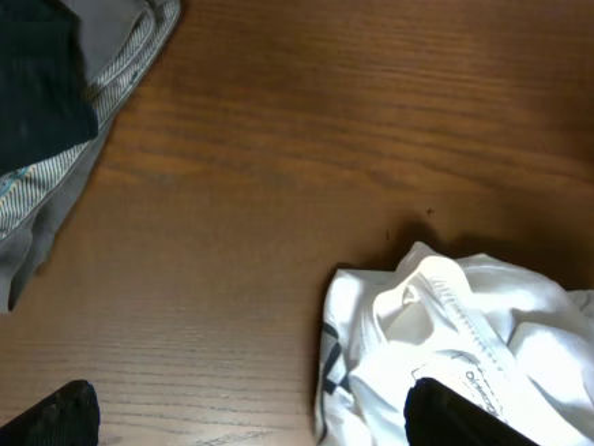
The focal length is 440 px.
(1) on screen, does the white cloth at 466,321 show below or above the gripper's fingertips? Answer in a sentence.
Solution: In the camera image, the white cloth at 466,321 is above the gripper's fingertips.
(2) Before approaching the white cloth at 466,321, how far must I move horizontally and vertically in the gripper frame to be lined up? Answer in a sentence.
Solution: Aligning the claw with the white cloth at 466,321 in the gripper frame takes 13.0 centimetres right and 8.7 centimetres down.
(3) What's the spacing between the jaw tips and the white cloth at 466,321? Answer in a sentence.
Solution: Right now, the white cloth at 466,321 is 21.7 centimetres from the gripper tips.
